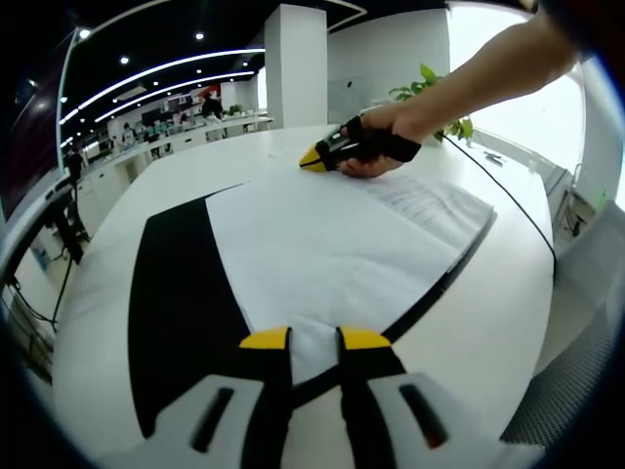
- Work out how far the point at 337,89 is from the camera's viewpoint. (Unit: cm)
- 294.4 centimeters
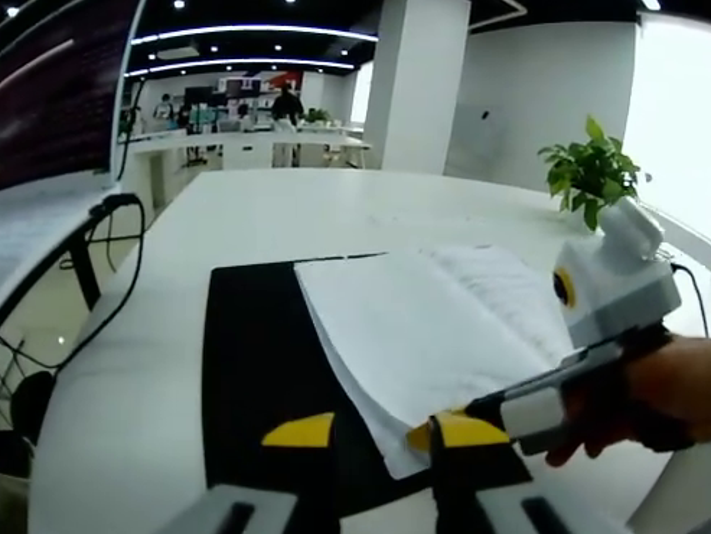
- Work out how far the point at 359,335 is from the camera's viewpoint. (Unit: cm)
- 28.3 centimeters
